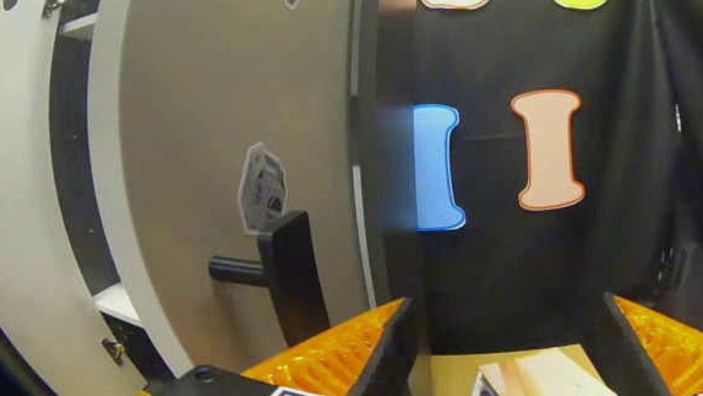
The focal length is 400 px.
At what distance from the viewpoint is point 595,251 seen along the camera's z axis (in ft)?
2.740

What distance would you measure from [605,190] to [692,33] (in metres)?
0.483

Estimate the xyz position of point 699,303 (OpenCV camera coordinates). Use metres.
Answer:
(0.760, 0.334, 0.620)

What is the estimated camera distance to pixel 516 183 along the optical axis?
81.2cm

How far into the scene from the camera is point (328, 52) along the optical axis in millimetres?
262

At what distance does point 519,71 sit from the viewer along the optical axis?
0.758m

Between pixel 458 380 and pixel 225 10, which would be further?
pixel 458 380

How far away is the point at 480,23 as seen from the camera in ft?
2.447

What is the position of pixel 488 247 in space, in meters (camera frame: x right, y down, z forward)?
(0.299, 0.130, 0.840)

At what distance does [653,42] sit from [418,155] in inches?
26.18

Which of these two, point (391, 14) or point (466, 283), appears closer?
point (391, 14)

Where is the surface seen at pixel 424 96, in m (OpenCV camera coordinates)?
(0.143, -0.233, 0.762)

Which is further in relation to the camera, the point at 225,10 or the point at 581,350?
the point at 581,350

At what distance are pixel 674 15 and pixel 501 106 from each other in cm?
50.1

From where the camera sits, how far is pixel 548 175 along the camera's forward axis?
804 millimetres

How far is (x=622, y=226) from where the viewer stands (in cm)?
78.9

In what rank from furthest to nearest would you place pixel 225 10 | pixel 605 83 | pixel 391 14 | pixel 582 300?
pixel 582 300, pixel 605 83, pixel 391 14, pixel 225 10

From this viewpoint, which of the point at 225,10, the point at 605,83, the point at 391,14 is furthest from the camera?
the point at 605,83

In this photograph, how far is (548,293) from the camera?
2.855ft

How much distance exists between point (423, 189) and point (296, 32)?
1.896 feet

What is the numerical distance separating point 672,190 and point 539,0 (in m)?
0.625

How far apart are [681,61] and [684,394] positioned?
91.9cm

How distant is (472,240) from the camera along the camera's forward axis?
2.736 ft
